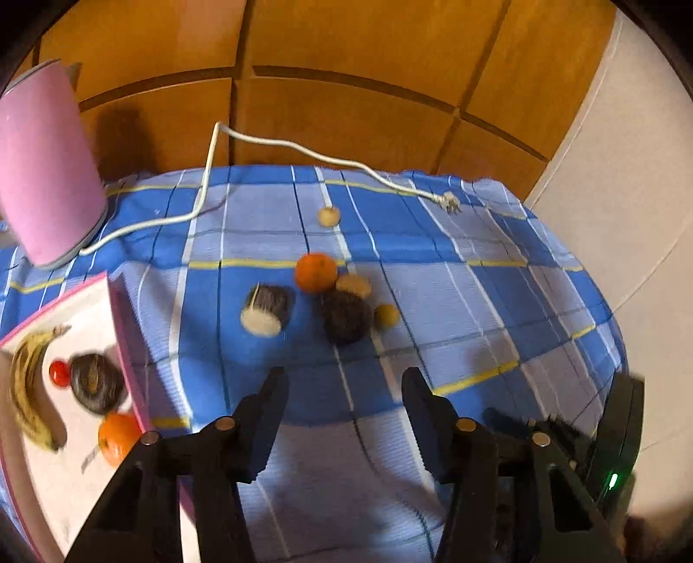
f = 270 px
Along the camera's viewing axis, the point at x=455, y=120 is fifteen inches out.
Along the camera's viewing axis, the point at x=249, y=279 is nine inches out.
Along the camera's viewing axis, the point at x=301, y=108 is thirteen inches out.
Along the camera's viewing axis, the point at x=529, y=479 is two inches out.
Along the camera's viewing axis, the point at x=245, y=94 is eleven inches out.
